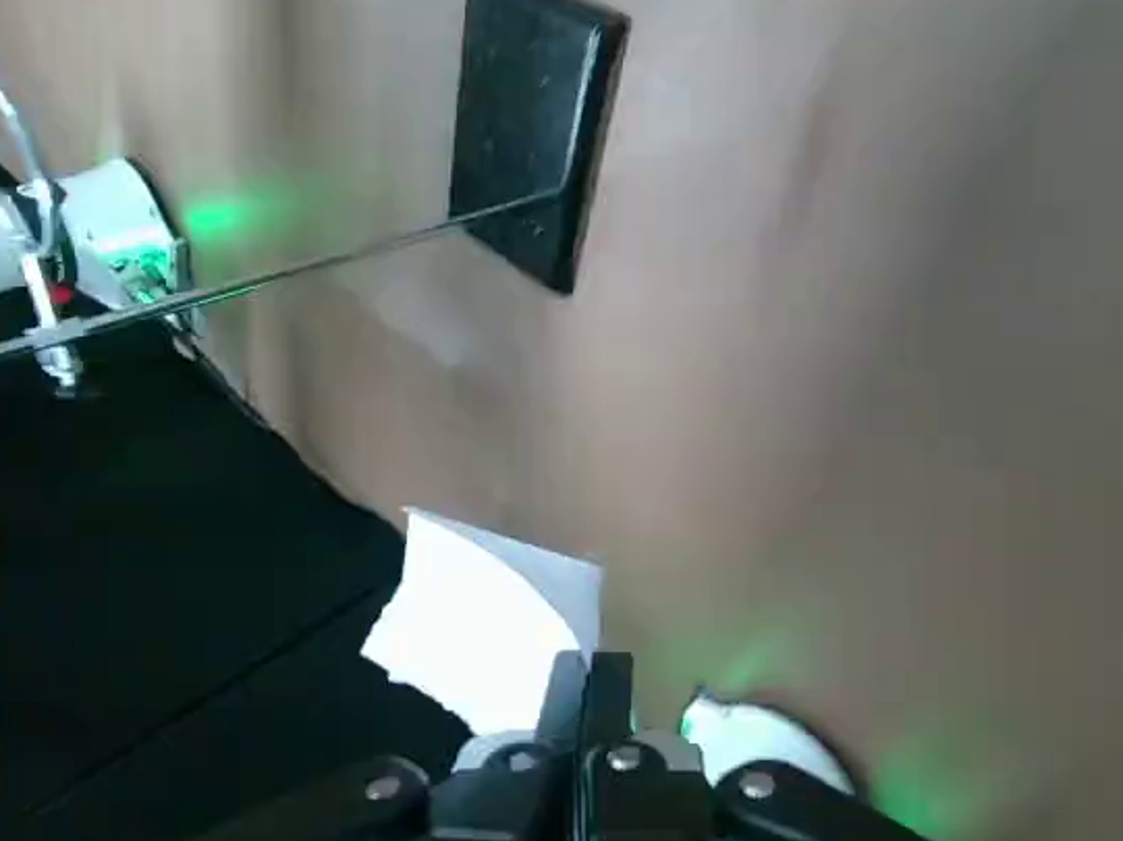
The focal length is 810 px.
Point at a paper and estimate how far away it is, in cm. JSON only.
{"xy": [484, 609], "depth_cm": 17.6}
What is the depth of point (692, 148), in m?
0.504
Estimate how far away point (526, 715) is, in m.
0.167
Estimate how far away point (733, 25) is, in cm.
45.4
